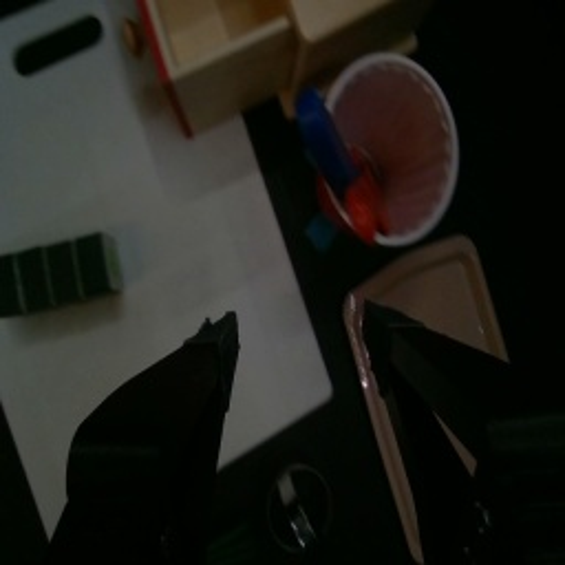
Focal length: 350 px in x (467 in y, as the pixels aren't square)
> How far apart are the spot at (x=347, y=468) and the spot at (x=270, y=343) in real space, point to point?
The direct distance between the spot at (x=347, y=468) and the spot at (x=270, y=343) works out to 0.129 m.
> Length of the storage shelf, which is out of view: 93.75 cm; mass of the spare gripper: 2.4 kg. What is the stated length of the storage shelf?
The stated length of the storage shelf is 93.75 cm.
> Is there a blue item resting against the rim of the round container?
Yes, a blue item is resting against the rim of the container.
> Looking at this photo, what's the depth of the spot at (x=347, y=468)?
Seen from the camera, the spot at (x=347, y=468) lies at a depth of 0.358 m.
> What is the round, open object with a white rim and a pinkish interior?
A cup
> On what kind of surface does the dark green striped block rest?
A white board
> Depth check: is the spot at (x=460, y=237) in front of the spot at (x=58, y=274) from the camera's point of view?
no
> I want to know how far the spot at (x=358, y=475) is from the camera.
The camera depth at the spot at (x=358, y=475) is 0.360 m.
